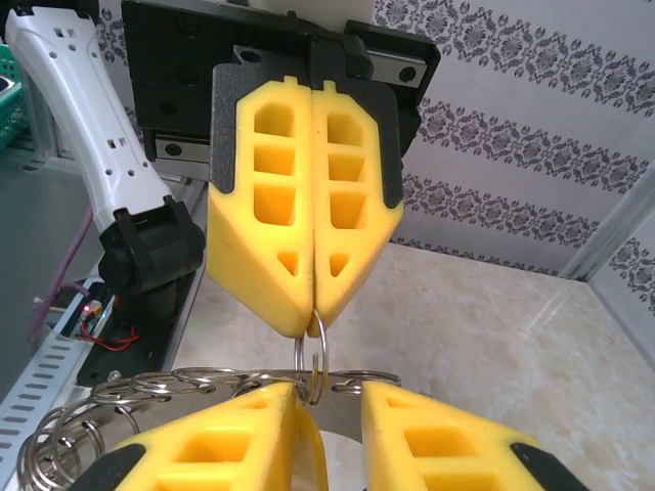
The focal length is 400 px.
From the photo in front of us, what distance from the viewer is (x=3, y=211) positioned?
527mm

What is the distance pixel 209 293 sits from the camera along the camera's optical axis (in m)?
0.513

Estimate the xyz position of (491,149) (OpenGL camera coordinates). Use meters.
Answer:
(0.281, 0.172, -0.687)

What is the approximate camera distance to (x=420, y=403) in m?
0.078

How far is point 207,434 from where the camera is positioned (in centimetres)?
7.1

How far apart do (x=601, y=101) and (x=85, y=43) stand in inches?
28.24

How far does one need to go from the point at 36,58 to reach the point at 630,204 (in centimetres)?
91.7

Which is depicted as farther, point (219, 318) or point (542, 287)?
point (542, 287)

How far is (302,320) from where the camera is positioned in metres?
0.095

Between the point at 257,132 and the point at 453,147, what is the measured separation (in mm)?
639

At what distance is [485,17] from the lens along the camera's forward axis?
562 millimetres

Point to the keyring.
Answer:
(123,394)

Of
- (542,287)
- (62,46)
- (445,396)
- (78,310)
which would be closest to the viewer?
(62,46)

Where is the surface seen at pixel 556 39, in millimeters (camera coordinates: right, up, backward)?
(334, 308, -581)

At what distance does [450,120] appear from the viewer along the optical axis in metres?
0.653

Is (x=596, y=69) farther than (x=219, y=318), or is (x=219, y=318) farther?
(x=596, y=69)

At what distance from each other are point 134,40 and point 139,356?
37.4cm

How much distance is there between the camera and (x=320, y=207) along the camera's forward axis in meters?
0.101
